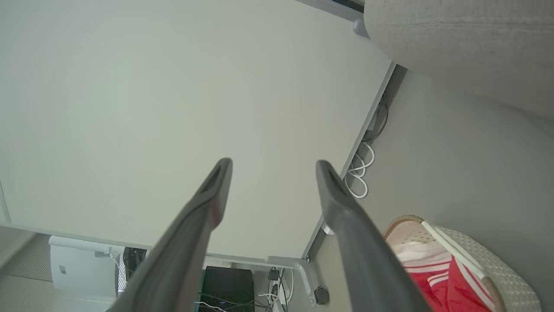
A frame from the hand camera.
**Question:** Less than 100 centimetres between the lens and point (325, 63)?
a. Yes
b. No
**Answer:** a

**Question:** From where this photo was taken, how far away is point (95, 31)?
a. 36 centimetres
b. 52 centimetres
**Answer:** b

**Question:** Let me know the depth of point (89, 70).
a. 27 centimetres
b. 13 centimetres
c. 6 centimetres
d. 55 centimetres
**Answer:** d

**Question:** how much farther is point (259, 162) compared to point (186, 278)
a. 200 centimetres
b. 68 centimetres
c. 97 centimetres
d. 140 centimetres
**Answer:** b

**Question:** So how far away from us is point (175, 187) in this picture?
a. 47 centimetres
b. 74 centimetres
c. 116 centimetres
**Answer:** b

